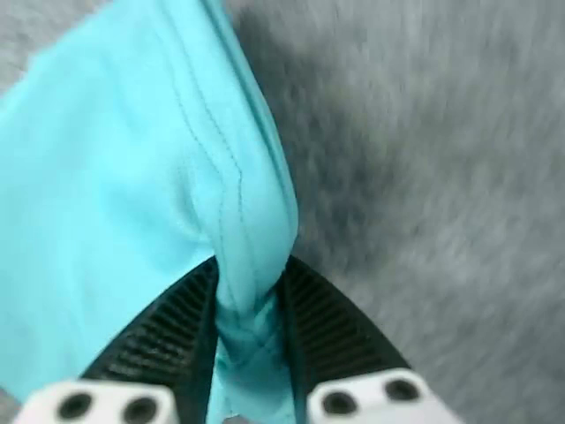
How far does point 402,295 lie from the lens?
0.170 m

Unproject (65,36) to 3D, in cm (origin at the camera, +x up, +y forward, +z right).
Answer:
(7.3, 17.3, -9.1)

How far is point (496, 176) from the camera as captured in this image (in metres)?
0.160

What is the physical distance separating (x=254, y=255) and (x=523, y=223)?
4.54 inches

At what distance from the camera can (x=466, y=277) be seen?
0.167 m

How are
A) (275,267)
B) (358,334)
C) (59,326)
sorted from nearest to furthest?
1. (358,334)
2. (275,267)
3. (59,326)

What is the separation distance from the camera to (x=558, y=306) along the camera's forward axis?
0.538ft

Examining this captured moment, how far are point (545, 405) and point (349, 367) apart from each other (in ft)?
0.459

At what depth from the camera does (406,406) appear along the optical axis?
0.073 metres

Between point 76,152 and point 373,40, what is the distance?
4.91 inches

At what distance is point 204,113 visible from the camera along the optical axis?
0.121 metres

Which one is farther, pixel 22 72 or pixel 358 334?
pixel 22 72

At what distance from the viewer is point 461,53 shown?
0.512ft

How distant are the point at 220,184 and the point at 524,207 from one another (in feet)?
0.404

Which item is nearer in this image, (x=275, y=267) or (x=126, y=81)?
(x=275, y=267)

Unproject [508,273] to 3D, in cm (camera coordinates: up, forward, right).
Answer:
(-2.7, 16.5, 9.4)

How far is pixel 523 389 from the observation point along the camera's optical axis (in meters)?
0.169

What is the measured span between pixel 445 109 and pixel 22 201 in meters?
0.175

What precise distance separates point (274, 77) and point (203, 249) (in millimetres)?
76

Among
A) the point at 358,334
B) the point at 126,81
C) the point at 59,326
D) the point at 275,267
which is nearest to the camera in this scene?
the point at 358,334

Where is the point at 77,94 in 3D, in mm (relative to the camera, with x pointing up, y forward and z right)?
(43, 152, -76)

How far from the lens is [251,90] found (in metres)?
0.119

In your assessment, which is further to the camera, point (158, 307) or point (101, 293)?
point (101, 293)
